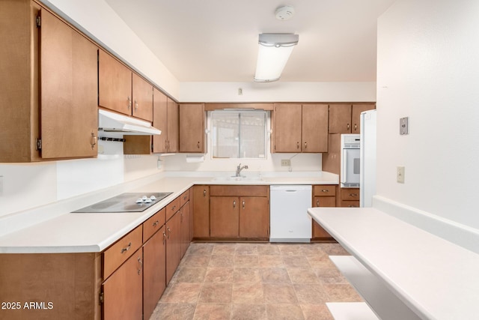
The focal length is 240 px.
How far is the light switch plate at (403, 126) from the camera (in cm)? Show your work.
Edge pixels: (404, 117), (404, 135)
True size ≈ 12.4 cm
Size in pixels = 135 − 117 = 18 px
Distance from the camera = focal length × true size / size in pixels = 240 × 12.4 / 18 = 165.3 cm
